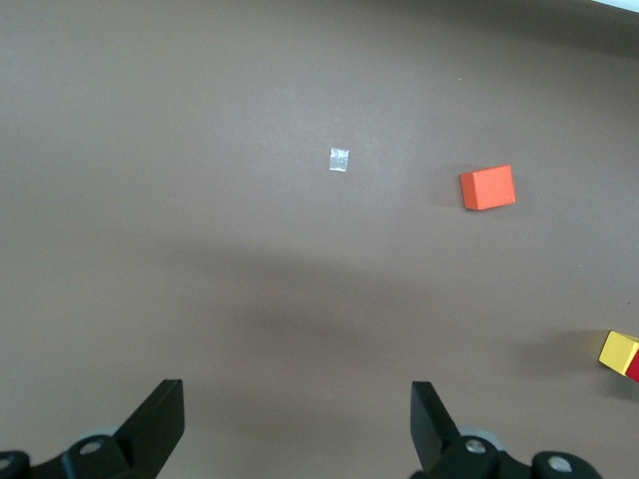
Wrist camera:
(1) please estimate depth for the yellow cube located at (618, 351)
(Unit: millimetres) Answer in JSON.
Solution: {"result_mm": 541}
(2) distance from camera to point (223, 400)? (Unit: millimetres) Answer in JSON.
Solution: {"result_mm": 579}
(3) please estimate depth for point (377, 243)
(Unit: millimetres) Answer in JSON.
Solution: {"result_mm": 549}
